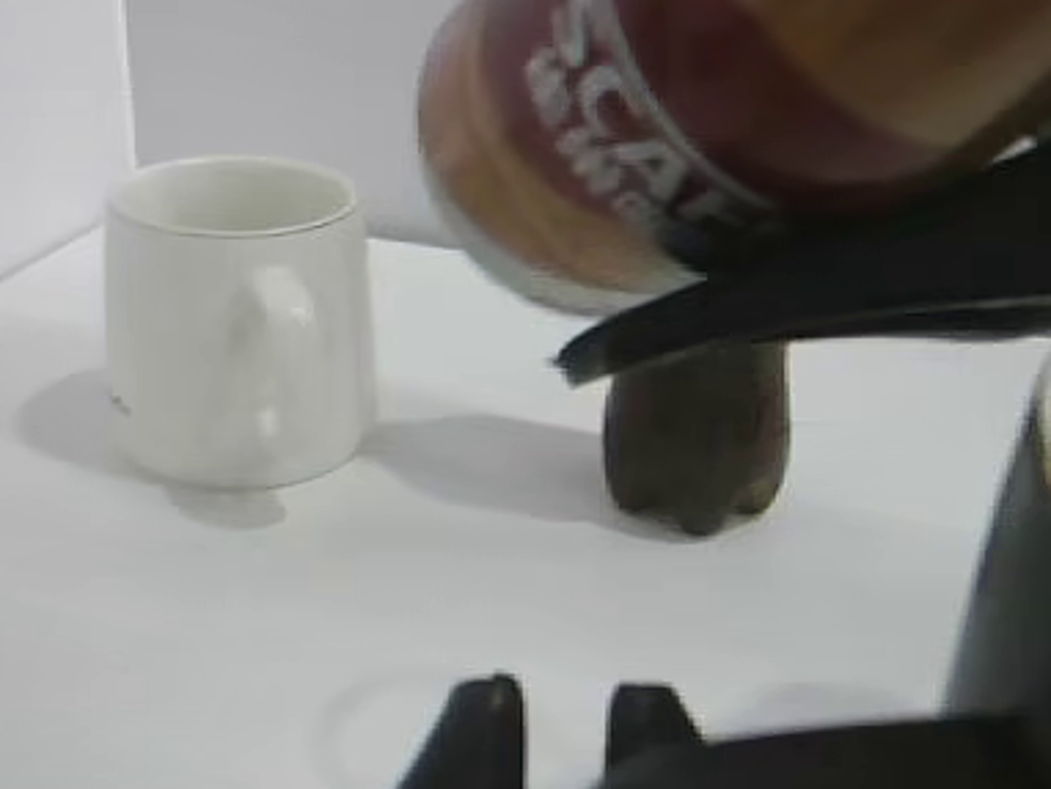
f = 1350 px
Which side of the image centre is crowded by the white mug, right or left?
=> Left
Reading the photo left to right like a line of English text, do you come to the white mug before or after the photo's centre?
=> Before
